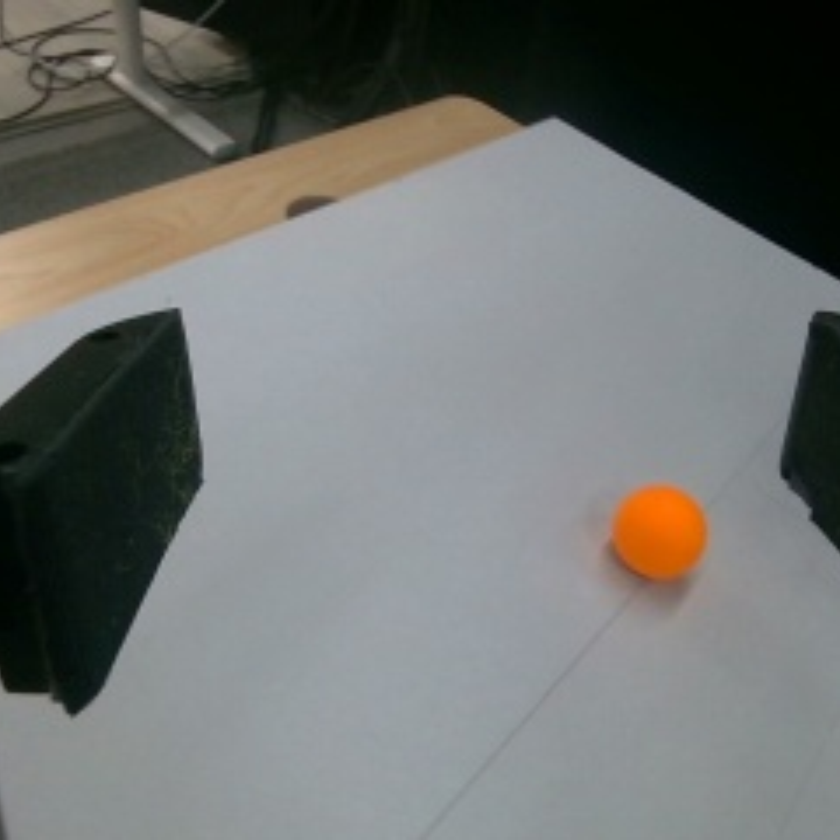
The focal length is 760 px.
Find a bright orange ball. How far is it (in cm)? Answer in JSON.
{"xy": [659, 537], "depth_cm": 31.7}
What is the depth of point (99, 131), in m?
1.799
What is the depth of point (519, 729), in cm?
28.1
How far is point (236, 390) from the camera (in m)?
0.370
